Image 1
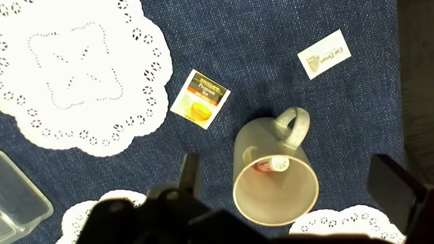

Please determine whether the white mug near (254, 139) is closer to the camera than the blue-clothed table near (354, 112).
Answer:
Yes.
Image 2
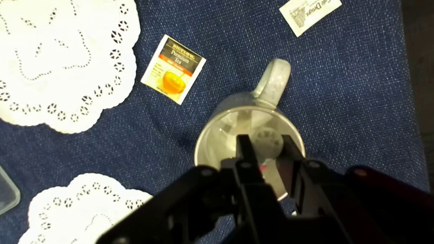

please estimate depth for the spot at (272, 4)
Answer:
Approximately 12.0 in.
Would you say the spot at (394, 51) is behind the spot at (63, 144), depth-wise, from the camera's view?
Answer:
No.
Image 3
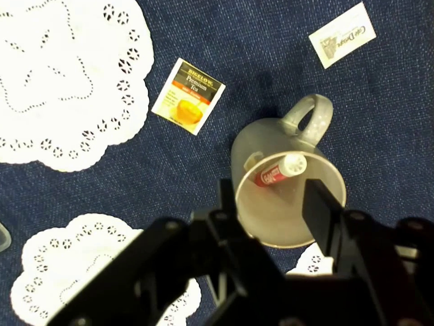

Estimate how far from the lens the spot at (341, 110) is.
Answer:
Approximately 14.4 in.
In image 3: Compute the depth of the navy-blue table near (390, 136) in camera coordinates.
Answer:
Approximately 15.0 in.
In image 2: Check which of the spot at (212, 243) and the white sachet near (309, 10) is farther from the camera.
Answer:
The spot at (212, 243).
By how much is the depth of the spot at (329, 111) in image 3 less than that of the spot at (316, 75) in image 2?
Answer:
2.5 in.
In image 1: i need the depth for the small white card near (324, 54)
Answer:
Approximately 15.2 in.
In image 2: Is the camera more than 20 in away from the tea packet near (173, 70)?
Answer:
No.
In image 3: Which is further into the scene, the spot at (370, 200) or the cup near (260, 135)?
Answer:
The spot at (370, 200).
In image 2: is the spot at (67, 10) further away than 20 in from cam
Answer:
No.
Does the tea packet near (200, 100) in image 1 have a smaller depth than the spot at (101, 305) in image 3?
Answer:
No.
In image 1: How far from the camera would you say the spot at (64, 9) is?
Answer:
Approximately 14.9 in.
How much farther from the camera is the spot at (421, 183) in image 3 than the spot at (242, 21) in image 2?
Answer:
3.7 in.
